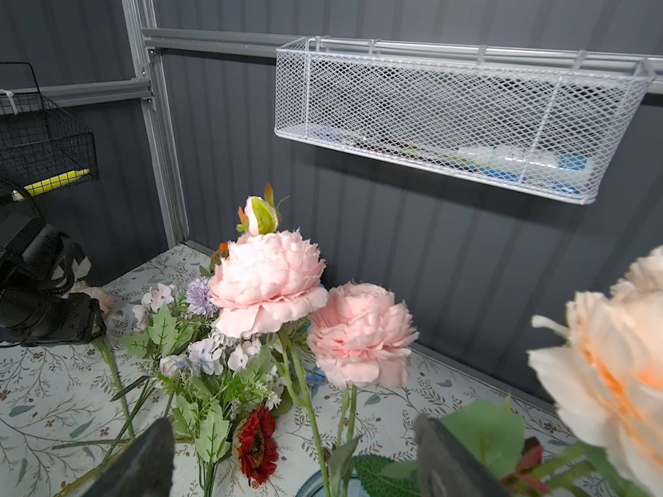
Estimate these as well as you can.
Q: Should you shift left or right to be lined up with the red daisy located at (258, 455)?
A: Left
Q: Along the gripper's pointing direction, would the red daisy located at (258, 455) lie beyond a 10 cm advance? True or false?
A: True
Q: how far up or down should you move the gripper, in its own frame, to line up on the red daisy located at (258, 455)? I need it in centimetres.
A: 32.0 cm down
